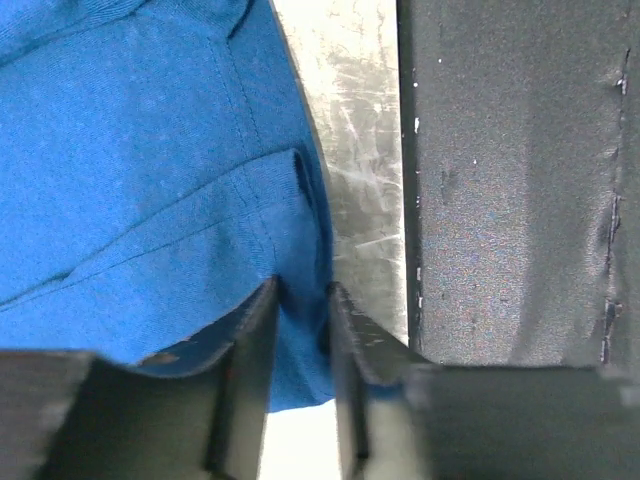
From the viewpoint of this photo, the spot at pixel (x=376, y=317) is 15.2 centimetres away.
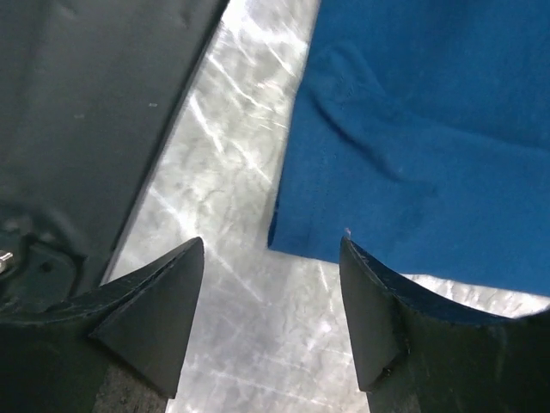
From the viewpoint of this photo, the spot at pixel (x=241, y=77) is 16.9 centimetres away.
